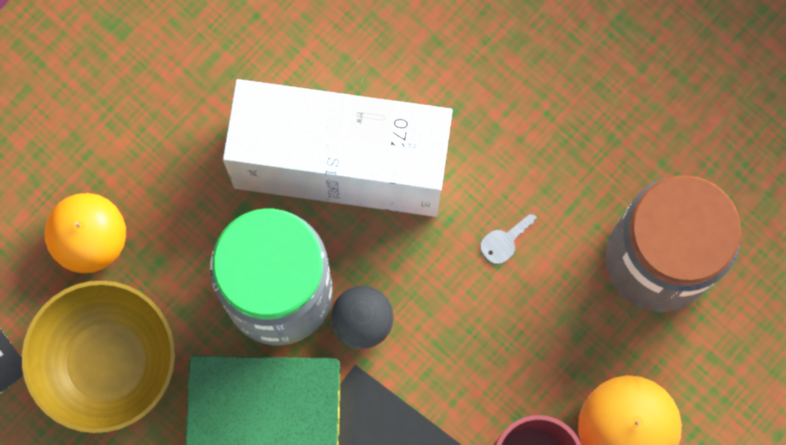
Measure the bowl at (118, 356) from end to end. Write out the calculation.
True size ≈ 11.3 cm
Edges: (22, 356), (173, 356)
Apparent size = 173 − 22 = 151 px
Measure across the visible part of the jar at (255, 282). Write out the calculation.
True size ≈ 8.1 cm
Edges: (217, 295), (326, 259)
Apparent size = √((326 − 217)² + (295 − 259)²) = 115 px
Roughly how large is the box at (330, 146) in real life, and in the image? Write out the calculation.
True size ≈ 16.2 cm
Edges: (227, 132), (444, 163)
Apparent size = √((444 − 227)² + (163 − 132)²) = 219 px
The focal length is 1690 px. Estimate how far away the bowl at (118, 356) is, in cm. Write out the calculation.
Distance = focal length × true size / apparent size = 1690 × 11.3 / 151 = 126.5 cm
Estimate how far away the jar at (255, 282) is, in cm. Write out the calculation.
Distance = focal length × true size / apparent size = 1690 × 8.1 / 115 = 119.0 cm
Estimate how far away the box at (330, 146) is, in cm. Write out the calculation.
Distance = focal length × true size / apparent size = 1690 × 16.2 / 219 = 125.0 cm
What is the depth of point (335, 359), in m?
1.290
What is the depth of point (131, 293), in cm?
128.9
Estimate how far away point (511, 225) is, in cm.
133.9
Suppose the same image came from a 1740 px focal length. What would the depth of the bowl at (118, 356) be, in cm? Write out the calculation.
Distance = focal length × true size / apparent size = 1740 × 11.3 / 151 = 130.2 cm
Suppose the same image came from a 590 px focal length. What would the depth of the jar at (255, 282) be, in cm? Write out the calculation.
Distance = focal length × true size / apparent size = 590 × 8.1 / 115 = 41.6 cm
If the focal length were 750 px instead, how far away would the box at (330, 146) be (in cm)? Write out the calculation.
Distance = focal length × true size / apparent size = 750 × 16.2 / 219 = 55.5 cm
